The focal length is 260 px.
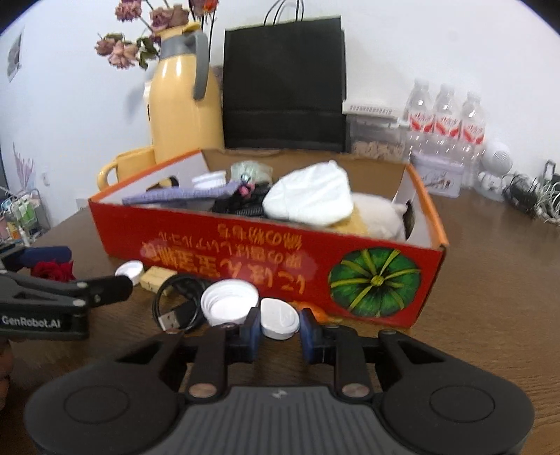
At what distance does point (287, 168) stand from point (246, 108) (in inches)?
8.81

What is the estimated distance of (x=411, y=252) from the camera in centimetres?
13.5

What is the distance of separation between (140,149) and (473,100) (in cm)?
73.3

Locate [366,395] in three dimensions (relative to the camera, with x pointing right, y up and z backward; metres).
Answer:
(0.021, -0.035, -0.054)

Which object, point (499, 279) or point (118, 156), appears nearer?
point (499, 279)

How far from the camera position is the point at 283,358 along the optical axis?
0.156 m

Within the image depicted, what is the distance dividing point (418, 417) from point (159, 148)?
19.84 inches

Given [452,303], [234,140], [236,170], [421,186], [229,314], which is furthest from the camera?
[234,140]

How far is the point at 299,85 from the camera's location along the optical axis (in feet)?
1.382

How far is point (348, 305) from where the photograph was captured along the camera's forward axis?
0.566ft

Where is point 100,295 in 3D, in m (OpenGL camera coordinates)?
(-0.109, -0.026, -0.129)

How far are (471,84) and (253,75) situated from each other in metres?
0.487

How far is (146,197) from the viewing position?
0.647 feet

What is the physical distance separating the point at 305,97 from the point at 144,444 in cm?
52.0

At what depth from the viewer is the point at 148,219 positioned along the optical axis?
0.194 m

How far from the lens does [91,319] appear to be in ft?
0.576

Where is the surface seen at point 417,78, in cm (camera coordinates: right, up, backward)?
(30.1, 38.1, -41.8)

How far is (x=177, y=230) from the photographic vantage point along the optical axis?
0.189 m

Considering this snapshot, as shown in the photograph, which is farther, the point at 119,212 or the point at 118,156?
the point at 118,156

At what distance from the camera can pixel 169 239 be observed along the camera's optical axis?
0.198 metres

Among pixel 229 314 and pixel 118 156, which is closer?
pixel 229 314

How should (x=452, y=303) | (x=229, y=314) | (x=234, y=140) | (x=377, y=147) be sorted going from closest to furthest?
1. (x=229, y=314)
2. (x=452, y=303)
3. (x=377, y=147)
4. (x=234, y=140)

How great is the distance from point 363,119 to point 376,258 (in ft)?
1.160
